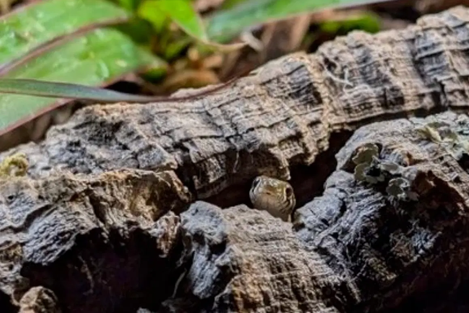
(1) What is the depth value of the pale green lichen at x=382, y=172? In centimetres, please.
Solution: roughly 26.9 centimetres
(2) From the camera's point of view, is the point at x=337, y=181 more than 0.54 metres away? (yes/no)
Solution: no
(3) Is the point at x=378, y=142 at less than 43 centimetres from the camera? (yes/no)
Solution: yes
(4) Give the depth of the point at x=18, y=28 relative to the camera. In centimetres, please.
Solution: roughly 34.1 centimetres
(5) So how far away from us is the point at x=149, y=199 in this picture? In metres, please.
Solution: roughly 0.273 metres
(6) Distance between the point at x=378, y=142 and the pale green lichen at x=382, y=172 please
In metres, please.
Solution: roughly 0.009 metres
